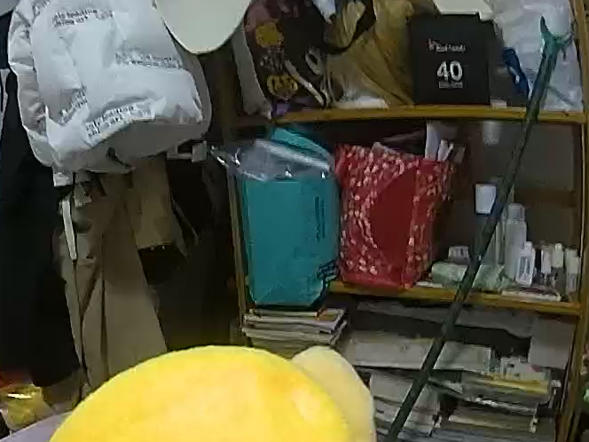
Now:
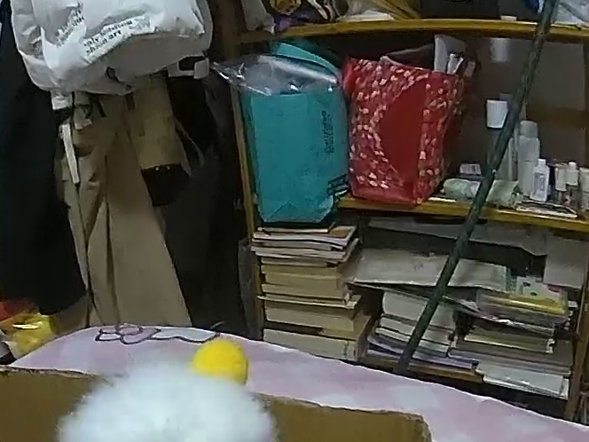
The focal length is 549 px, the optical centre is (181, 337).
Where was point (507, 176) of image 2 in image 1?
[494, 260]
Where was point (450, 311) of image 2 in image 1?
[434, 393]
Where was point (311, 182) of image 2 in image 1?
[302, 266]
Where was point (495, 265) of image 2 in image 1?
[480, 347]
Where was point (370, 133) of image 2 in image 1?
[360, 219]
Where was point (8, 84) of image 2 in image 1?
[12, 154]
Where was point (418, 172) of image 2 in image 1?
[406, 258]
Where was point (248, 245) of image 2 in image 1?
[239, 326]
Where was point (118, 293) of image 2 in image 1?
[111, 368]
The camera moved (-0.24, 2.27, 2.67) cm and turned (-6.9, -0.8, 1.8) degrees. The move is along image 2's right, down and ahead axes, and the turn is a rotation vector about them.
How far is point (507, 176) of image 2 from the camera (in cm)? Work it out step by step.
Match in image 1: (494, 260)
Lens distortion: too large to triangulate
Depth by eye ≈ 81.6 cm
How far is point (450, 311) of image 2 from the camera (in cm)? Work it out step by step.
Match in image 1: (434, 393)
Lens distortion: too large to triangulate
Depth by eye ≈ 95.8 cm
